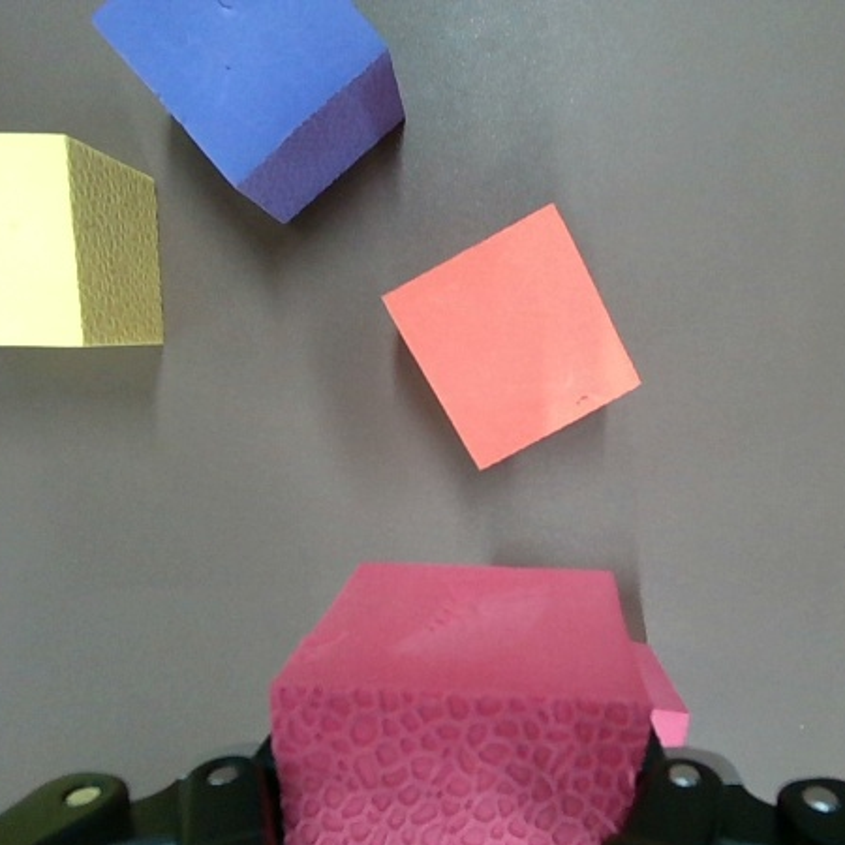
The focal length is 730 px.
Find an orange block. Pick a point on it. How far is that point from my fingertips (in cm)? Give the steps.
Where the fingertips would meet: at (472, 733), depth ≈ 16.4 cm
Orange block: at (506, 327), depth ≈ 22.4 cm
Forward = object depth − fingertip depth = 22.4 − 16.4 = 6.0 cm
Right of the fingertips ≈ 0.6 cm
Down from the fingertips ≈ -10.3 cm
Straight-line distance = √(forward² + right² + down²) = √(6.0² + 0.6² + (-10.3)²) = 11.9 cm
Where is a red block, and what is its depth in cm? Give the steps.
Position in the image: (460, 714)
Edges: (273, 732), (648, 732)
Apparent size = 648 − 273 = 375 px
Physical size ≈ 5.9 cm
Distance from the camera = focal length × physical size ÷ apparent size = 730 × 5.9 ÷ 375 = 11.5 cm
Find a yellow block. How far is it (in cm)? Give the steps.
Position in the image: (34, 230)
Edges: (37, 136), (37, 344)
Apparent size = 344 − 136 = 208 px
Physical size ≈ 5.9 cm
Distance from the camera = focal length × physical size ÷ apparent size = 730 × 5.9 ÷ 208 = 20.7 cm
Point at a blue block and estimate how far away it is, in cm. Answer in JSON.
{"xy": [280, 85], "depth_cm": 20.9}
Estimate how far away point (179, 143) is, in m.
0.265
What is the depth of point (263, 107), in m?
0.209
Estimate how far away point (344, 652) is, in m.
0.125
